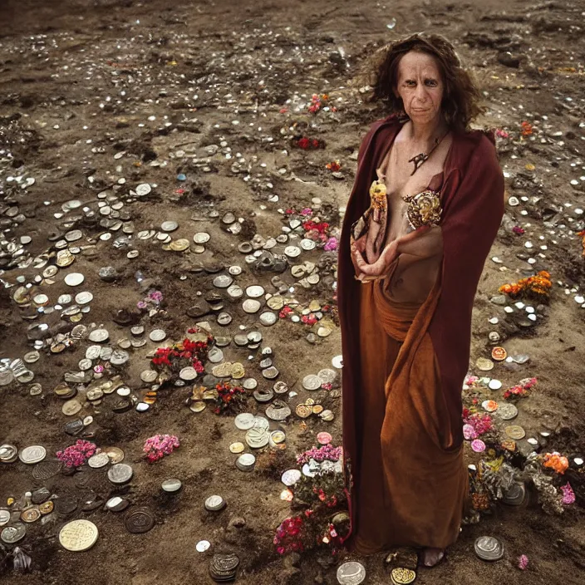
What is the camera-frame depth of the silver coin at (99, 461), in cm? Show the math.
Opposite edges: (88, 465), (108, 457)
Actual size across the view ≈ 17.5 cm
Size in pixels = sqrt((108 - 88)^2 + (465 - 457)^2) = 22 px
Focal length ≈ 630 px
Depth = focal length * actual size / size in pixels = 630 * 17.5 / 22 = 501.1 cm
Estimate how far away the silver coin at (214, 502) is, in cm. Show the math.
Opposite edges: (204, 503), (225, 503)
Actual size across the view ≈ 15.8 cm
Size in pixels = 225 - 204 = 21 px
Depth = focal length * actual size / size in pixels = 630 * 15.8 / 21 = 474.0 cm
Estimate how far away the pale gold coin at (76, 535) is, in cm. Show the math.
Opposite edges: (58, 535), (99, 535)
Actual size across the view ≈ 29.2 cm
Size in pixels = 99 - 58 = 41 px
Depth = focal length * actual size / size in pixels = 630 * 29.2 / 41 = 448.7 cm
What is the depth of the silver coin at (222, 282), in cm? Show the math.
Opposite edges: (212, 281), (232, 281)
Actual size across the view ≈ 21.4 cm
Size in pixels = 232 - 212 = 20 px
Depth = focal length * actual size / size in pixels = 630 * 21.4 / 20 = 674.1 cm
